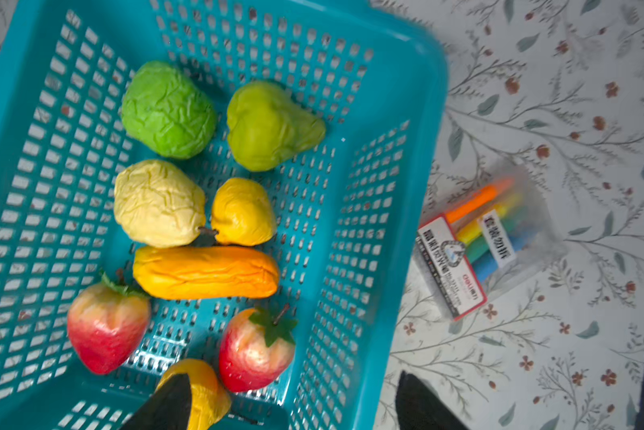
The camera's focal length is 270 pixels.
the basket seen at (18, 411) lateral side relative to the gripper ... left
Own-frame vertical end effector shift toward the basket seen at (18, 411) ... down
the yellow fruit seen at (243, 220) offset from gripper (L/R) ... left by 39 mm
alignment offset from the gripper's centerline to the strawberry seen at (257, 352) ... left by 28 mm, down by 83 mm
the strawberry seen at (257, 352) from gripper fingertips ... 124 mm
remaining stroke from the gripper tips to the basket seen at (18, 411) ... 64 mm
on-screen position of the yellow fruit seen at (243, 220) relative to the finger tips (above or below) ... above
